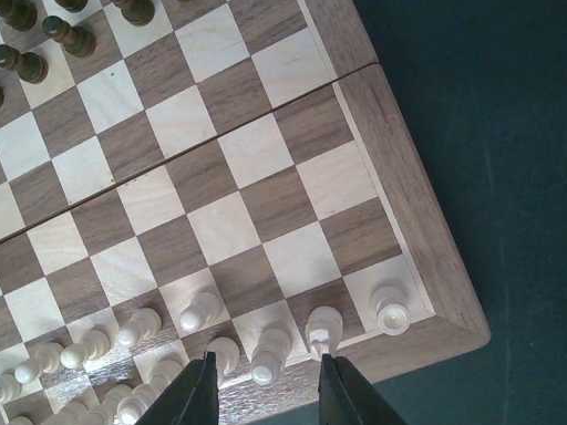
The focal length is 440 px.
1. What distance separates pixel (356, 373) from the camera?
8.0 centimetres
2. How far does the camera sit from pixel (412, 356)?
21.1 centimetres
3. Checking: how far is pixel (549, 132) from my camera right now?
22.3 centimetres
4. How far away from the viewer does pixel (350, 8) sit?
20.9 centimetres
5. what is distance of pixel (473, 86) to the camera
22.7 centimetres
